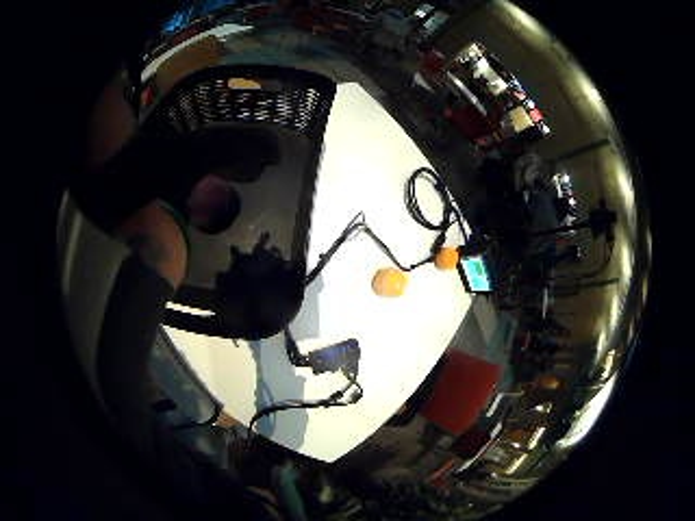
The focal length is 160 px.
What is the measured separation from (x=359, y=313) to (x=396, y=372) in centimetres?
17.0

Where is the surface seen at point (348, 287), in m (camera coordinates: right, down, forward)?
(-0.007, 0.066, 0.293)

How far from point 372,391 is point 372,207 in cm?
39.2

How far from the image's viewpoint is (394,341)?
0.307 metres

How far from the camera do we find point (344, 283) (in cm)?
29.1

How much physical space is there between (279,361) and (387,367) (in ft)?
0.708

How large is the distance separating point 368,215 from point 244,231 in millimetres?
230

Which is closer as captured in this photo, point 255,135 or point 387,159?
point 255,135

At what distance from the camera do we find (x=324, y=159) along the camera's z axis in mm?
308

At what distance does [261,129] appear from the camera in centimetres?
27.5

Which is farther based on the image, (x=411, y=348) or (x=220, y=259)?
(x=411, y=348)

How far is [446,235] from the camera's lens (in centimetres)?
41.6

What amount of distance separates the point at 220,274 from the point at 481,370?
945mm

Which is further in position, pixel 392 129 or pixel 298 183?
pixel 392 129

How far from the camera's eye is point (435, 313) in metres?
0.358

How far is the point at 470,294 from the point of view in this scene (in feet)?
1.390

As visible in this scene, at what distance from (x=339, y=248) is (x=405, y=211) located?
0.181 meters

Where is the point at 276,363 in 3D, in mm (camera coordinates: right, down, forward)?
(-128, 191, 227)

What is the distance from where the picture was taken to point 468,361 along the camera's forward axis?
22.03 inches

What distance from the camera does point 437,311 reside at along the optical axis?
0.362 m

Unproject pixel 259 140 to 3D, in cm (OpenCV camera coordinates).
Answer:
(-19.4, -23.2, 27.0)
